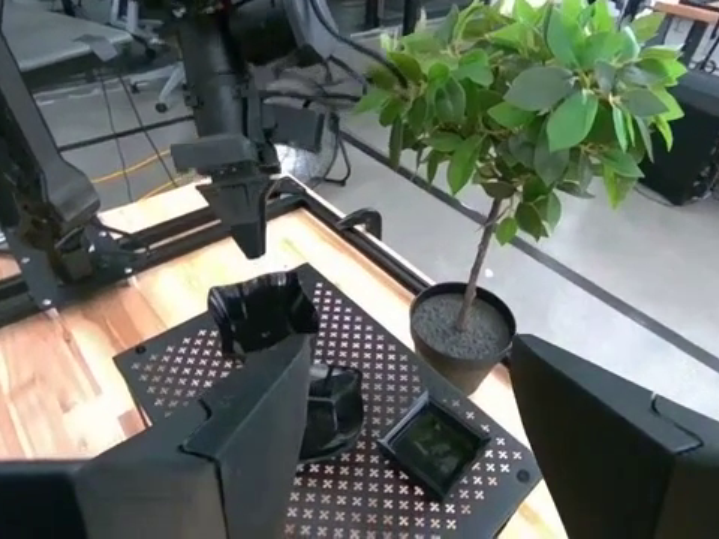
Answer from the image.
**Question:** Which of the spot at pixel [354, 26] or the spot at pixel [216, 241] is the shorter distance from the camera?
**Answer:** spot at pixel [216, 241]

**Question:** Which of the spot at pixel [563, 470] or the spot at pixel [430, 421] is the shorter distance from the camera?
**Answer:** spot at pixel [563, 470]

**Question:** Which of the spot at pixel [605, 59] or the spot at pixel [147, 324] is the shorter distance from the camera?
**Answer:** spot at pixel [605, 59]

